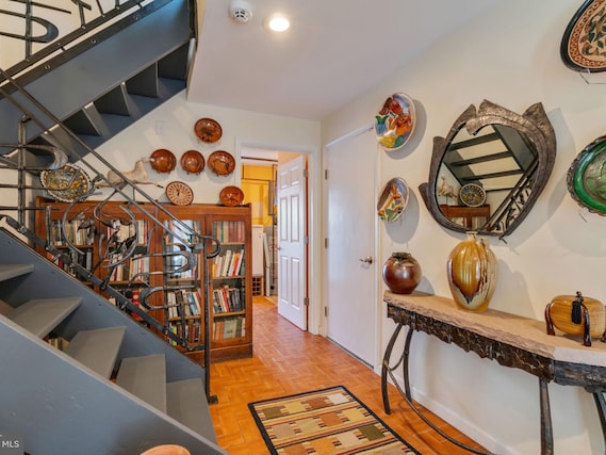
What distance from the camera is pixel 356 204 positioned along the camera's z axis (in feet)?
9.60

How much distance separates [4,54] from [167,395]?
3010 mm

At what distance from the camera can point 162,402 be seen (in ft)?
4.64

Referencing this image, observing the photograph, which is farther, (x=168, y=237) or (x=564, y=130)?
(x=168, y=237)

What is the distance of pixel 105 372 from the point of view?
4.17 feet

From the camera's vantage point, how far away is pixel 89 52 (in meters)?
2.04

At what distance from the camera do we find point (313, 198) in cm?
351

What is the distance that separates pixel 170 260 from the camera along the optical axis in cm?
267

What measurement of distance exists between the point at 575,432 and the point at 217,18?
2.72 metres

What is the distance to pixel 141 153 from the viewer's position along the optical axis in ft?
9.14

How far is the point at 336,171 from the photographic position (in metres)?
3.27

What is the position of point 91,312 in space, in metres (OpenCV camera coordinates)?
(-1.23, 0.49, 1.73)

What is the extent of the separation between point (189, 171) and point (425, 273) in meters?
2.25

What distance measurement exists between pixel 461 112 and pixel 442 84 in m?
0.27

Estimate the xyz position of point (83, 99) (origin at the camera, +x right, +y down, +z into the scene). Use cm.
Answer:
(-146, -85, 199)

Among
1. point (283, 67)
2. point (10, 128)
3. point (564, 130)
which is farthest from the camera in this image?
point (283, 67)

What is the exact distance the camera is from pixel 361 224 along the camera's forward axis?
9.38 ft

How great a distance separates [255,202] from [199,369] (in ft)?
14.1

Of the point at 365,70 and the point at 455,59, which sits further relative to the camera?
the point at 365,70

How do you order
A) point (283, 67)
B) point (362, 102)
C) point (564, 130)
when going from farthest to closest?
point (362, 102) > point (283, 67) > point (564, 130)

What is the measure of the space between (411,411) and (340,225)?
169 centimetres

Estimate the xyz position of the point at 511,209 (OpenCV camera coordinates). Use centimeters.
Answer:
(107, -9, 163)

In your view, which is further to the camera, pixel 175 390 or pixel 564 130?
pixel 175 390
